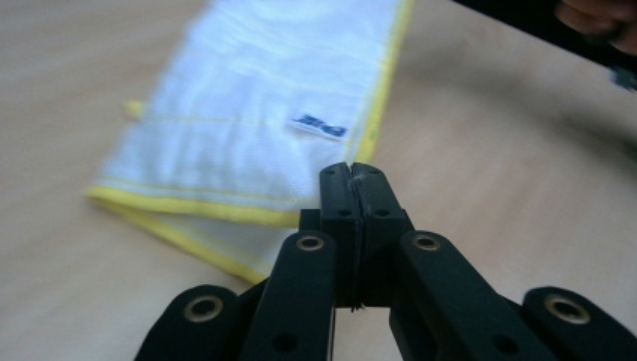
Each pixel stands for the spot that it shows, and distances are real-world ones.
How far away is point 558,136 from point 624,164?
2.02 inches

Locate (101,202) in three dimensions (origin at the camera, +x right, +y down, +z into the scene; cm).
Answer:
(-12.3, 1.2, 18.3)

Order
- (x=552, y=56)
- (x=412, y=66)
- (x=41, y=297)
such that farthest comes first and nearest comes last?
(x=552, y=56), (x=412, y=66), (x=41, y=297)

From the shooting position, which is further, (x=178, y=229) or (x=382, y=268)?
(x=178, y=229)

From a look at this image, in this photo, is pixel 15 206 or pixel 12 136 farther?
pixel 12 136

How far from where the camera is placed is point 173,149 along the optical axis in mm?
204

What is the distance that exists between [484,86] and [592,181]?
12.2cm

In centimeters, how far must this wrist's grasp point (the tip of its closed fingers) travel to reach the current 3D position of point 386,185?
2.2

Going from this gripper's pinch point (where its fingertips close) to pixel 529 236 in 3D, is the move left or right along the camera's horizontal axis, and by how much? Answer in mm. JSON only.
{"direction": "right", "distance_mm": 122}

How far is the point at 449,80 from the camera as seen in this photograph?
12.22 inches

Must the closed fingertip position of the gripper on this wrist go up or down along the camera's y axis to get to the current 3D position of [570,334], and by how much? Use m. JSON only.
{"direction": "down", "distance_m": 0.017}

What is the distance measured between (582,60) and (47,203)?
512 mm

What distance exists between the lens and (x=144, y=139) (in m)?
0.213

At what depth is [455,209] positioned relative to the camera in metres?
0.208

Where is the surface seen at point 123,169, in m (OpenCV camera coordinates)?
(-0.118, -0.007, 0.197)

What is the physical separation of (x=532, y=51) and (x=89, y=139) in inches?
17.42

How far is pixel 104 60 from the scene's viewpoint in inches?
10.44

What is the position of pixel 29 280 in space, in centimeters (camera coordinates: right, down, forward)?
(-13.6, 4.7, 15.2)

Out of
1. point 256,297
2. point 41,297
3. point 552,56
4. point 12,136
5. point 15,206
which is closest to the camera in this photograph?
point 256,297

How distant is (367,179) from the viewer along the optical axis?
0.326ft

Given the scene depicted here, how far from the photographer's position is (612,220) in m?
0.220

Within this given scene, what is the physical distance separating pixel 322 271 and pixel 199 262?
12.3 cm

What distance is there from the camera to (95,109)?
0.229 meters

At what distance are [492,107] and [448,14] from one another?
19.0 centimetres

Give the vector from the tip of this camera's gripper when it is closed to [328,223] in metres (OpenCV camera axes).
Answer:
(-0.007, 0.003, -0.034)

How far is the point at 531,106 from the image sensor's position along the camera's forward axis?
29.8cm

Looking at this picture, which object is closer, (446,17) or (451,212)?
(451,212)
